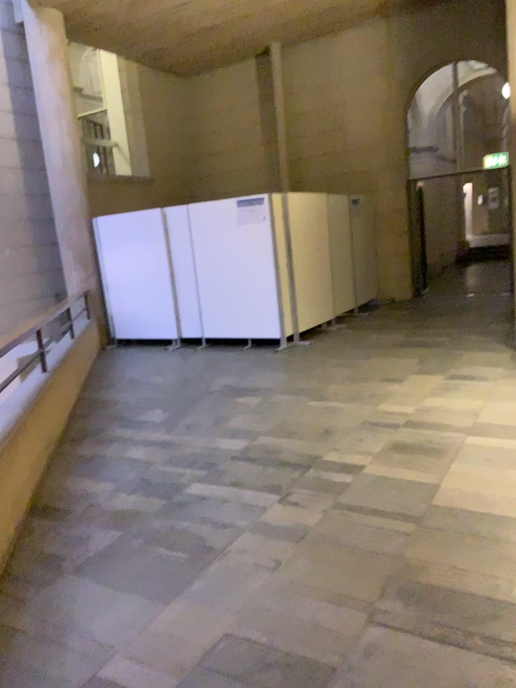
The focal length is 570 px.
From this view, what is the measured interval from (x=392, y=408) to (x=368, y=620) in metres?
2.51

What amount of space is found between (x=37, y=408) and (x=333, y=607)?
2.56 m

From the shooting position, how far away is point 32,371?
4.78 meters

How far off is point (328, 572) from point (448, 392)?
8.66 ft

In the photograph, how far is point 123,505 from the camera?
3279 millimetres

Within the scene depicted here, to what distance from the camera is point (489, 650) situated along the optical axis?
1.93m

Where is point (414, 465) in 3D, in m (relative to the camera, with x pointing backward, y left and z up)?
(-3.45, -0.95, -0.77)

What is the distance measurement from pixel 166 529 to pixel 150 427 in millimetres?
1777

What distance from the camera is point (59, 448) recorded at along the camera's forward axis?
171 inches

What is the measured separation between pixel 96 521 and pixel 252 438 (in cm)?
139

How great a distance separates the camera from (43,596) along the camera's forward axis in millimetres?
2459

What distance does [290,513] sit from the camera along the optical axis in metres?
3.00

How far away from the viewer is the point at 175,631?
7.11 feet

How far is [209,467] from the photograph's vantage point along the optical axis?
12.2 ft

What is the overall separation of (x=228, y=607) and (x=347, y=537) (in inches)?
27.7

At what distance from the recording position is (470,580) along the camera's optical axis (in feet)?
7.58

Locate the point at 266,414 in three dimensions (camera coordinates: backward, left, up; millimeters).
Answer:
(-4691, -76, -633)

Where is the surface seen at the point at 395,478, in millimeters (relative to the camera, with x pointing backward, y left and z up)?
(-3299, -795, -816)
